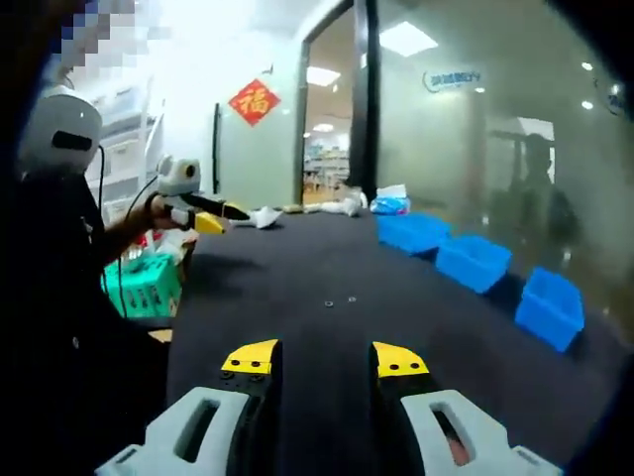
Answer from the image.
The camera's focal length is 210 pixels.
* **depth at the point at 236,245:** 41.2 cm
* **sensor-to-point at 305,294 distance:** 26.9 cm
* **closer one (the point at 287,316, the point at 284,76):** the point at 287,316
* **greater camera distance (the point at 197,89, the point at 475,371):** the point at 197,89
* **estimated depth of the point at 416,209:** 72.9 cm
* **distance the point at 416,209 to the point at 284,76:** 163.1 cm
